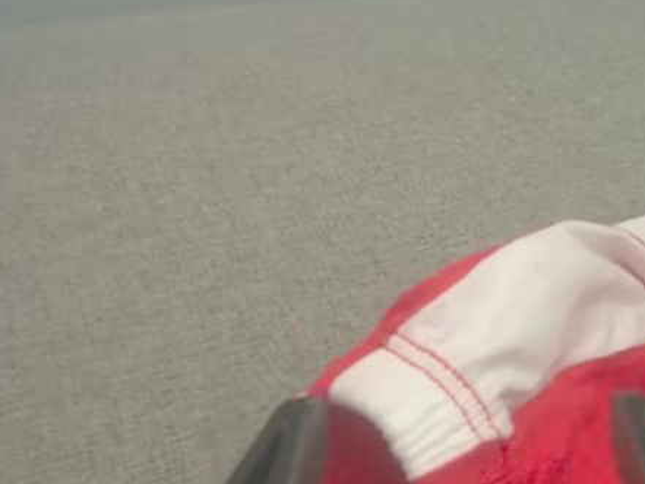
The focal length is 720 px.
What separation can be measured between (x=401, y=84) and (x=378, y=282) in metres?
0.110

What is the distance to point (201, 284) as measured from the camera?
205mm

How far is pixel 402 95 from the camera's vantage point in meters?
0.280

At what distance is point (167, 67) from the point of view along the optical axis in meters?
0.290

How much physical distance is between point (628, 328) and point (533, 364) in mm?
45

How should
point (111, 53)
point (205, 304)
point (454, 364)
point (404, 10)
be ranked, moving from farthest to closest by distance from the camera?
1. point (404, 10)
2. point (111, 53)
3. point (205, 304)
4. point (454, 364)

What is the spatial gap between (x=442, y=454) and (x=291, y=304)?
0.102 m

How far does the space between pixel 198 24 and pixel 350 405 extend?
0.799 ft

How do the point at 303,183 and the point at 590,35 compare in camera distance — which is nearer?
the point at 303,183

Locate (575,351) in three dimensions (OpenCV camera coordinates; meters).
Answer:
(0.050, 0.021, 0.136)

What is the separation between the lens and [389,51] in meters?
0.307

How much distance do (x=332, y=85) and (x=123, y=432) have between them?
160 mm

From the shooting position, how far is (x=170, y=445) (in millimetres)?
168

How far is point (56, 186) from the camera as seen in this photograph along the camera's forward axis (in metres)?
0.236

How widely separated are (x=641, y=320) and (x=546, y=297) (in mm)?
45

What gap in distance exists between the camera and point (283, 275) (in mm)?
207

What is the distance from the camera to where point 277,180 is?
0.239 m

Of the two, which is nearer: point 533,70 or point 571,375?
point 571,375

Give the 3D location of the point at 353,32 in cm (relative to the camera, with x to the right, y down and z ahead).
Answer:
(1.4, -8.6, 31.9)

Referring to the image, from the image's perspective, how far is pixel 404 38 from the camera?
31.7 centimetres

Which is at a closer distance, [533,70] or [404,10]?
[533,70]

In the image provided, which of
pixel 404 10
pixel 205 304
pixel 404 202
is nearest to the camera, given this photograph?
pixel 205 304

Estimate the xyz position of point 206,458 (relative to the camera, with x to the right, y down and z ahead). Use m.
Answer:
(-0.026, 0.049, 0.165)
